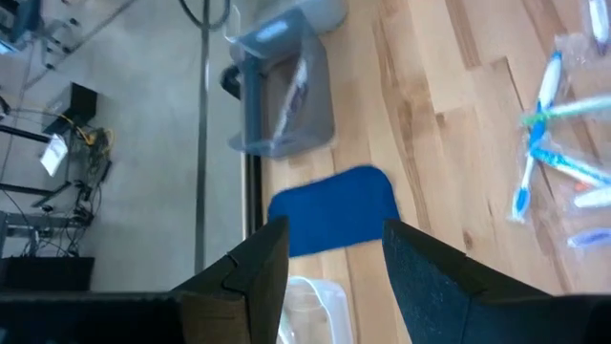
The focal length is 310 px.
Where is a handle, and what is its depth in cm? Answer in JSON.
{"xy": [230, 84], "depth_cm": 56.7}
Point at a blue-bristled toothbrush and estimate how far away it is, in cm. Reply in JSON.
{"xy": [550, 82], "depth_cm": 31.6}
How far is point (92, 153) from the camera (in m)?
2.667
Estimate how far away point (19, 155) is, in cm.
332.9
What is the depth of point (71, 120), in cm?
274.6
